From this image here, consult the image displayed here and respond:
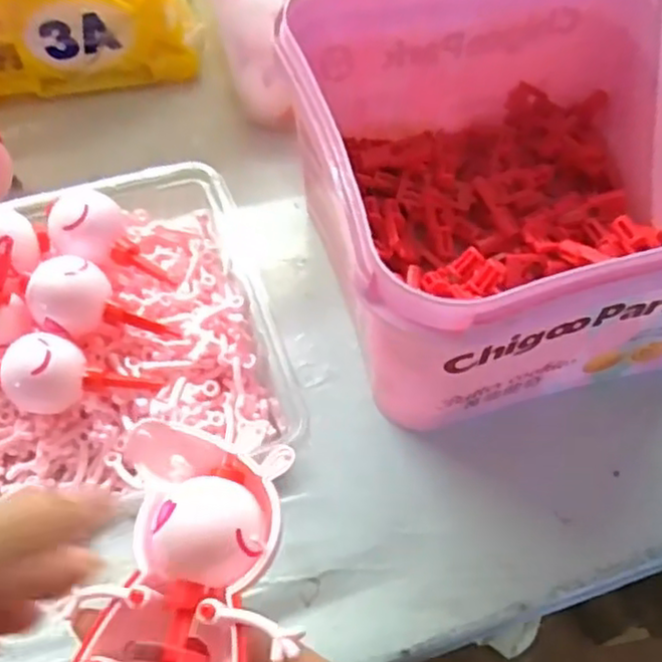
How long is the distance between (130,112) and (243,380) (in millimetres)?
231

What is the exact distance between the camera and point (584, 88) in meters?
0.409

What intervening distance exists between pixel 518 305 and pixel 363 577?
13.6 centimetres

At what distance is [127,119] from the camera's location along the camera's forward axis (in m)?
0.464

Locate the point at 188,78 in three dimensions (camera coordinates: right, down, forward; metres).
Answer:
(-0.090, -0.159, 0.469)

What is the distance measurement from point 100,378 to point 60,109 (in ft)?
0.752

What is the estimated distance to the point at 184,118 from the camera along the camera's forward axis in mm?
468

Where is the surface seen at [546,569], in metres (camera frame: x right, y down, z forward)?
(0.093, 0.103, 0.290)

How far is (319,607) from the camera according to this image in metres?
0.283

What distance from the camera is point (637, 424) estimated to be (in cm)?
32.9

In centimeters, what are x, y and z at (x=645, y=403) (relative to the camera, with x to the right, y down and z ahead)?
(15.3, 3.5, 33.3)

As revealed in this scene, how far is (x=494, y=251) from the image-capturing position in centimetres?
37.6

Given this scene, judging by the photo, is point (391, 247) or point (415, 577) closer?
point (415, 577)

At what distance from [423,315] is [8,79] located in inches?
13.65

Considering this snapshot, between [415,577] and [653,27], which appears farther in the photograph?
[653,27]

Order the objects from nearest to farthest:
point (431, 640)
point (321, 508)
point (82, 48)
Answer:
point (431, 640), point (321, 508), point (82, 48)

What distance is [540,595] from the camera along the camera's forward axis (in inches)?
11.14

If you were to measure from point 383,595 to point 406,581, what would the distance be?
0.012 metres

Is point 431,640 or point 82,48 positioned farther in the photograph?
point 82,48

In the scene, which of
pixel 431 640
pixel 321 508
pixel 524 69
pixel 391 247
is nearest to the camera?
pixel 431 640

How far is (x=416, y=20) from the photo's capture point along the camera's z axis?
1.185 feet

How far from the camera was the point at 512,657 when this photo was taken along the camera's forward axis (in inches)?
36.46

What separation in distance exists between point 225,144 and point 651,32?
25.3cm
